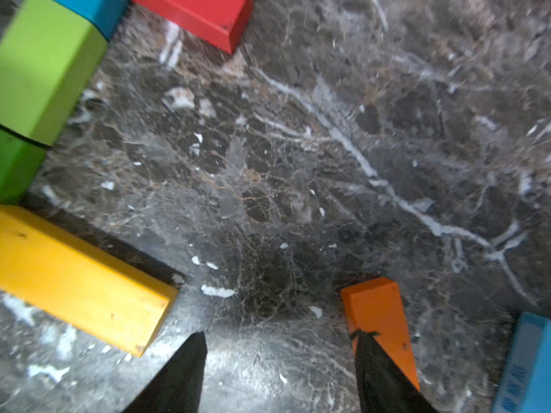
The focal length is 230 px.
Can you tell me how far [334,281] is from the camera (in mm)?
136

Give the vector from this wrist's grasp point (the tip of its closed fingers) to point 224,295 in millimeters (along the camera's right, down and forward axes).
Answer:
(-30, -6, 36)

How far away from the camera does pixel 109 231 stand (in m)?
0.125

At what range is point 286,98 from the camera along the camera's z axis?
0.139 m

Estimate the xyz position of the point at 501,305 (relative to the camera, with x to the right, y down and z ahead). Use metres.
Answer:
(0.147, 0.060, 0.147)

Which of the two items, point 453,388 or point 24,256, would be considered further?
point 453,388

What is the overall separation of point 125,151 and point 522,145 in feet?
0.816

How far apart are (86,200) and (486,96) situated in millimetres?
251

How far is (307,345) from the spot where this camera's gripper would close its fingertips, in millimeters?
48

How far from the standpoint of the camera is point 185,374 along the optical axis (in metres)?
0.074

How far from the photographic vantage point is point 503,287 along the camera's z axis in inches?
5.82

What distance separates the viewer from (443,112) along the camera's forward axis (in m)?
0.149

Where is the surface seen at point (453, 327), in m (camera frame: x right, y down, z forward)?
(0.112, 0.071, 0.143)

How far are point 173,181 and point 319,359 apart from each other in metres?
0.127

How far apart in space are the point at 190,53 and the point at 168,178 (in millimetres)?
67

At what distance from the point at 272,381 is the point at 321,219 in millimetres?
91

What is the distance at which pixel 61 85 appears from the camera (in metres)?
0.114

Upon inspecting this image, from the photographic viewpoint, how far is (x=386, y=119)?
145 millimetres

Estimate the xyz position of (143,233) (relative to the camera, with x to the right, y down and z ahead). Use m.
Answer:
(-0.072, 0.014, 0.127)

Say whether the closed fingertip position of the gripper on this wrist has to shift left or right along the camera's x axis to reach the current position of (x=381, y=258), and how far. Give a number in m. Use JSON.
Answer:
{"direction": "right", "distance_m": 0.063}

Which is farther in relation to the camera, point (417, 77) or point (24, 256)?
point (417, 77)

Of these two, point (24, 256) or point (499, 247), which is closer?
point (24, 256)

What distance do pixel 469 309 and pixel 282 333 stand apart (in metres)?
0.120

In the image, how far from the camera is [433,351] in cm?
14.1

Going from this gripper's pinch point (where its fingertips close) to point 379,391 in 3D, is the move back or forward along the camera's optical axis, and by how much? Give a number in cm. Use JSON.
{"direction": "back", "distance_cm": 2.4}
